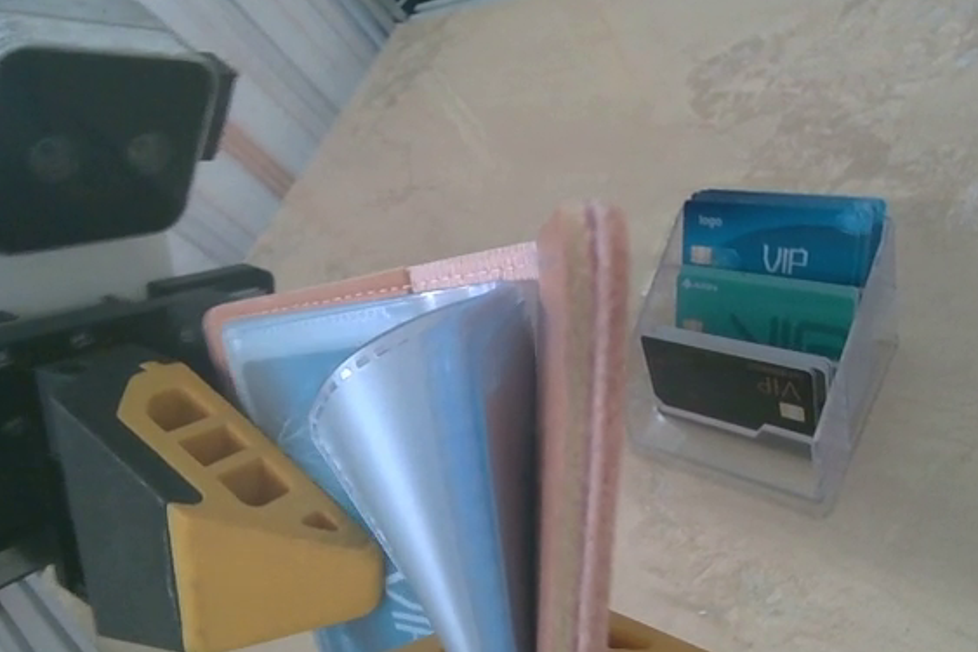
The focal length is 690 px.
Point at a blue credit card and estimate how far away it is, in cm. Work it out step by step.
Pixel: (775, 233)
Opposite edges: (683, 230), (879, 243)
Size in the image = sqrt((879 - 683)**2 + (243 - 230)**2) = 196 px
True size ~ 9.1 cm
Depth = focal length * true size / size in the image = 690 * 9.1 / 196 = 32.0 cm
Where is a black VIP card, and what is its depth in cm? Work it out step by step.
Pixel: (747, 393)
Opposite edges: (649, 370), (822, 403)
Size in the image = sqrt((822 - 649)**2 + (403 - 370)**2) = 176 px
True size ~ 8.5 cm
Depth = focal length * true size / size in the image = 690 * 8.5 / 176 = 33.3 cm
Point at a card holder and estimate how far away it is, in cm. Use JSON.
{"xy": [779, 437], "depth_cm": 30.3}
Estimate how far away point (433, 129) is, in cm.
65.0
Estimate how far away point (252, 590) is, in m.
0.13
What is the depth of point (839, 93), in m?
0.41
